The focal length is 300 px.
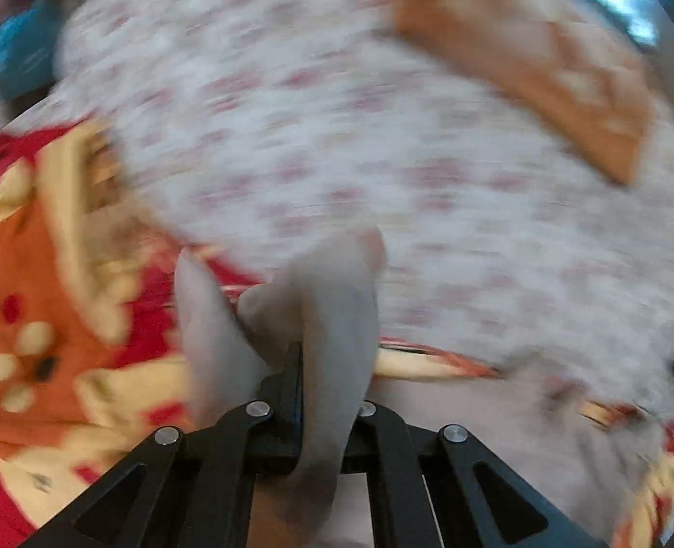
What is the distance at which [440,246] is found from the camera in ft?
1.003

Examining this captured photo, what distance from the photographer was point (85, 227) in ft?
0.670

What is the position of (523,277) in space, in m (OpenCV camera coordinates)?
(0.228, 0.004, 0.310)

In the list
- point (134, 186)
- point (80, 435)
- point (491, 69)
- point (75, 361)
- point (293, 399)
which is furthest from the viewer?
point (134, 186)

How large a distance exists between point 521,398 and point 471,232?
20.8 cm

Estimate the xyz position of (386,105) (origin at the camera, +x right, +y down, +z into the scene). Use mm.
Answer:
(57, -181, 280)

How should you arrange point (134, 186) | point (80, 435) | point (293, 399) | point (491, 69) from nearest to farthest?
point (293, 399)
point (80, 435)
point (491, 69)
point (134, 186)

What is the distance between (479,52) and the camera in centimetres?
22.8

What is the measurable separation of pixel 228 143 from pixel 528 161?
1.152 ft

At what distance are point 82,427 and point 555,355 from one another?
0.540 metres

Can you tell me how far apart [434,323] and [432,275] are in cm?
6.1

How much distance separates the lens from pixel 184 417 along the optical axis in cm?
18.7

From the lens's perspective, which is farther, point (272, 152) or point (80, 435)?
point (272, 152)

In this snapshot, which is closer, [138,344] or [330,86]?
[138,344]

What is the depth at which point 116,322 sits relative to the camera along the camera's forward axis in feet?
0.733

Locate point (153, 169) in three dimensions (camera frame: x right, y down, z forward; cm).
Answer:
(-22.0, -12.9, 29.3)

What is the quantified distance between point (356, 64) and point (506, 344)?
382mm

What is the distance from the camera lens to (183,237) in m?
0.309

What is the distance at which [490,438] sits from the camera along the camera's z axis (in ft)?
0.798

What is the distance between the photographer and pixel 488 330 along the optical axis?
329 millimetres

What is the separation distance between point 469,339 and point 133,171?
0.472 metres

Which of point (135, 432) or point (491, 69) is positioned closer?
point (135, 432)

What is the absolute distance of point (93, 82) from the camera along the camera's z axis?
0.260m
